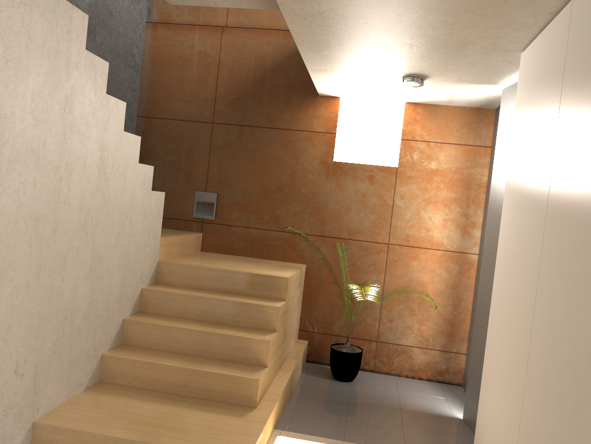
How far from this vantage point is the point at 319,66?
3844mm

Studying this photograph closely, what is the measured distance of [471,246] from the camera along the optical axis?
464 centimetres

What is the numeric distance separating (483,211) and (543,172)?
230 cm

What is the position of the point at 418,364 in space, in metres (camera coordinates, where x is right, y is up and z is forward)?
(1.14, -1.31, 4.73)

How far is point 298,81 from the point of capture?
4853 millimetres

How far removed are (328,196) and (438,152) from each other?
1.09m

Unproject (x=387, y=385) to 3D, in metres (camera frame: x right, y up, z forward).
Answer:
(0.81, -1.43, 4.48)

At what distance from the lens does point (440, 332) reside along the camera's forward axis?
4.69 m

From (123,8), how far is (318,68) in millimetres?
2019

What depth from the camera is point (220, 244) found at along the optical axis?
499 cm

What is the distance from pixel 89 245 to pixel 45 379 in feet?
2.52

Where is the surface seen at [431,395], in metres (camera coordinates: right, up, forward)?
(1.16, -1.47, 4.35)

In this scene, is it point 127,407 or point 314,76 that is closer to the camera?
point 127,407

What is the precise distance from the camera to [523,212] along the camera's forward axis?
2625 mm

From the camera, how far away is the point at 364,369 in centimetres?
480

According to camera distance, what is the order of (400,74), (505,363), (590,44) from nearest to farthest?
1. (590,44)
2. (505,363)
3. (400,74)

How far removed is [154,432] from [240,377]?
637 millimetres

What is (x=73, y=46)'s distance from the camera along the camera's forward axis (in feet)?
8.68

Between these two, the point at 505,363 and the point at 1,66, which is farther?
the point at 505,363

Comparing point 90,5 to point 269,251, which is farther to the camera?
point 269,251

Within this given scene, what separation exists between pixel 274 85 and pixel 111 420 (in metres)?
3.28

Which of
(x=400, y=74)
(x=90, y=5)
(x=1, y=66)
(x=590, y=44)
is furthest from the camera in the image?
(x=90, y=5)

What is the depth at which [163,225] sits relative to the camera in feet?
16.7
